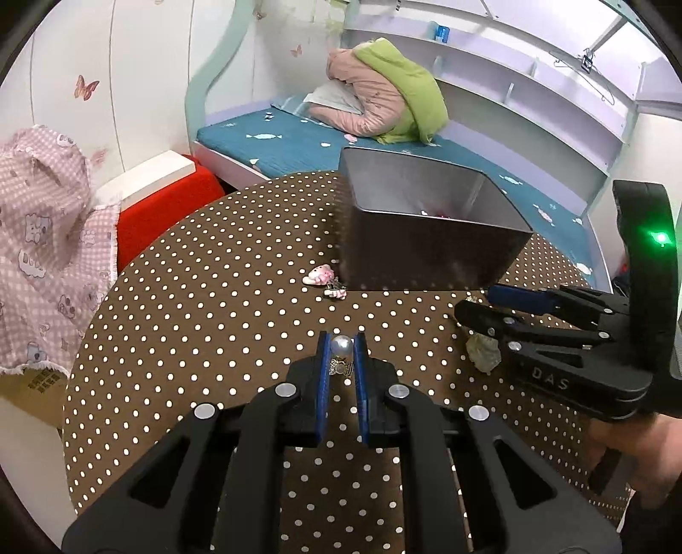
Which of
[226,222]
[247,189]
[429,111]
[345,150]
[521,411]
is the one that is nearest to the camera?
[521,411]

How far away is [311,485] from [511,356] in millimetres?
117

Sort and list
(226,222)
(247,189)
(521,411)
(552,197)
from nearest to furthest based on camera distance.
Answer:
(521,411) < (226,222) < (247,189) < (552,197)

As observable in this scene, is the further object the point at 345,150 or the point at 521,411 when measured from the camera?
the point at 345,150

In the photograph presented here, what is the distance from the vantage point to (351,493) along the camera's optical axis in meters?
0.098

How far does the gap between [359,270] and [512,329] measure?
0.103 m

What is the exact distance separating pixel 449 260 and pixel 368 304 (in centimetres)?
6.5

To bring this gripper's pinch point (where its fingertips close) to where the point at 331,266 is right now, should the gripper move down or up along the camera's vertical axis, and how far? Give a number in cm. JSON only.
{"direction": "up", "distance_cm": 4.1}

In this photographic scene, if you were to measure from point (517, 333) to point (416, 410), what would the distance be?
8.8cm

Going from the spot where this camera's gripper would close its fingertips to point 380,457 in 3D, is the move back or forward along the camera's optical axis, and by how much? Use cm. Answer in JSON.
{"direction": "back", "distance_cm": 1.8}

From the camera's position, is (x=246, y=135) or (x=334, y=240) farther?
(x=246, y=135)

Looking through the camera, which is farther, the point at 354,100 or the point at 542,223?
the point at 354,100

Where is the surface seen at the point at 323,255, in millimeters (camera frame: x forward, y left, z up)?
(205, 14, 15)

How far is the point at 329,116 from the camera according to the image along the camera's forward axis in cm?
116.3

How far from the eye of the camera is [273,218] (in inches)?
8.96

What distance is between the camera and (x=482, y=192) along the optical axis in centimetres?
21.7

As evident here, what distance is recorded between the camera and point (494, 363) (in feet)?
0.489

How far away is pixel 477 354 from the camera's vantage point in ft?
0.508

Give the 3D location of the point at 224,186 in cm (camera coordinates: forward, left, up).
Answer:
(112.3, 56.1, 42.1)

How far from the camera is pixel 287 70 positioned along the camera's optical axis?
121.8 centimetres

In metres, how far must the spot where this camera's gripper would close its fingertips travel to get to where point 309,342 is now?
0.032

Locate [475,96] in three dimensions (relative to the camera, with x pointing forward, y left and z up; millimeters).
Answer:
(1123, -786, 1045)

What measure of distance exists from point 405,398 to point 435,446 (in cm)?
2.2

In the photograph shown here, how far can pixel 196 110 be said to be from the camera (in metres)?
0.963

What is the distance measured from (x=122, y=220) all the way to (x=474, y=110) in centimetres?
184.8

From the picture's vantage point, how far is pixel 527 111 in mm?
952

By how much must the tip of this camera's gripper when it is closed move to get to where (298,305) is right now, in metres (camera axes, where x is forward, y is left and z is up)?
(0.041, 0.028, 0.014)
